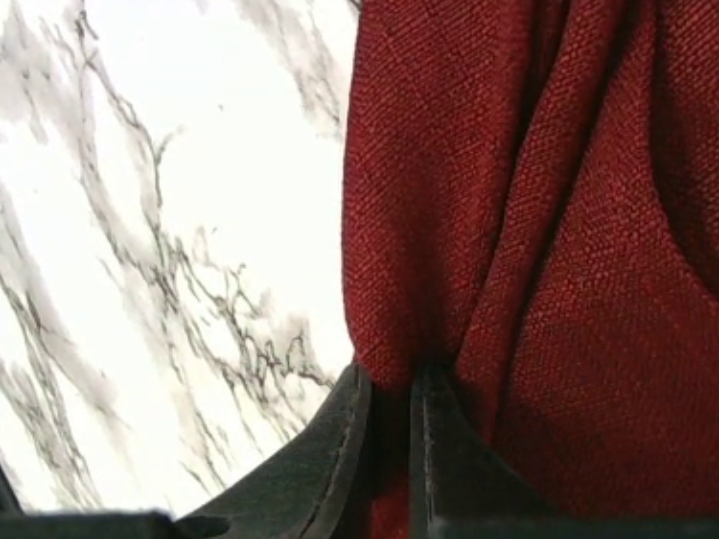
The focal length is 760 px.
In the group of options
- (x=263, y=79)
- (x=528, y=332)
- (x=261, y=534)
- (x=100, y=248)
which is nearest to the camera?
(x=261, y=534)

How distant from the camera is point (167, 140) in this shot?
20.6 cm

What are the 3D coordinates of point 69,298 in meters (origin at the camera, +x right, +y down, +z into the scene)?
(-0.098, 0.010, 0.266)

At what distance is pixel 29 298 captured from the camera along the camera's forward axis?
0.944 ft

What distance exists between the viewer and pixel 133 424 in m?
0.254

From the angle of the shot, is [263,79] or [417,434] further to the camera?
[263,79]

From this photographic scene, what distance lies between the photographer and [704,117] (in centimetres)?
10.0

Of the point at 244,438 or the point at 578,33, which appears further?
the point at 244,438

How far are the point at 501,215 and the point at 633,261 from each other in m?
0.023

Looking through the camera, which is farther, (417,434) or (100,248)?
(100,248)

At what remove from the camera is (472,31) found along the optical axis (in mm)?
114

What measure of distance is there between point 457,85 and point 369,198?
0.94 inches

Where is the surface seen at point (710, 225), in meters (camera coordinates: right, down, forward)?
(0.050, -0.006, 0.102)

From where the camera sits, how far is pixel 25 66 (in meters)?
0.252

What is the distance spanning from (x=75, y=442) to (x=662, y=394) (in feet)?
0.777

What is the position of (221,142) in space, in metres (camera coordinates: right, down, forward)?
(-0.034, -0.031, 0.190)

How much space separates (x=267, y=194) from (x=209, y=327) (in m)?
0.048

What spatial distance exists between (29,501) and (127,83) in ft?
0.688

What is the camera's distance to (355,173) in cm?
12.9

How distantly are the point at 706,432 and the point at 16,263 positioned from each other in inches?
10.05

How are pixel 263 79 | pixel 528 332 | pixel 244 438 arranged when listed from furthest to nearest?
pixel 244 438
pixel 263 79
pixel 528 332

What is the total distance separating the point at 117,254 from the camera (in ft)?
0.776

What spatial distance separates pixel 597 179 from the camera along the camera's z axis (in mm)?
110
